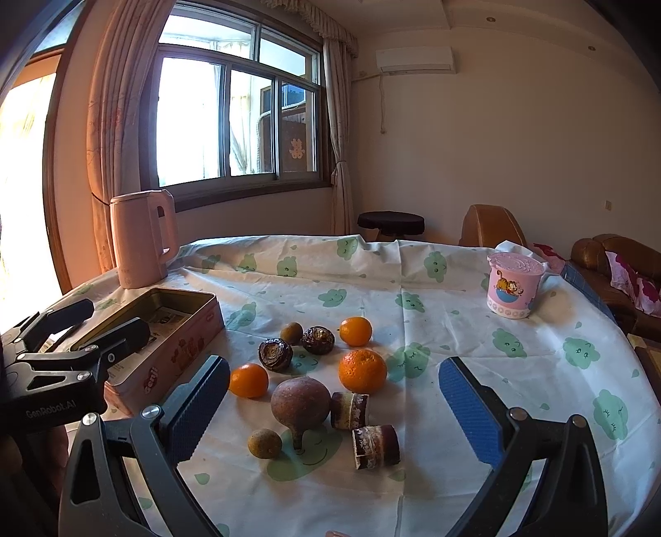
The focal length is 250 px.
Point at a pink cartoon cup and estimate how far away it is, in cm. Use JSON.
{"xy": [515, 276], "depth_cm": 30.5}
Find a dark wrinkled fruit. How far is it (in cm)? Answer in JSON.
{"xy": [317, 340], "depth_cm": 28.1}
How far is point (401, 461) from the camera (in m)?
0.154
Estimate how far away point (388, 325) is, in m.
0.329
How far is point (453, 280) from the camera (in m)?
0.429
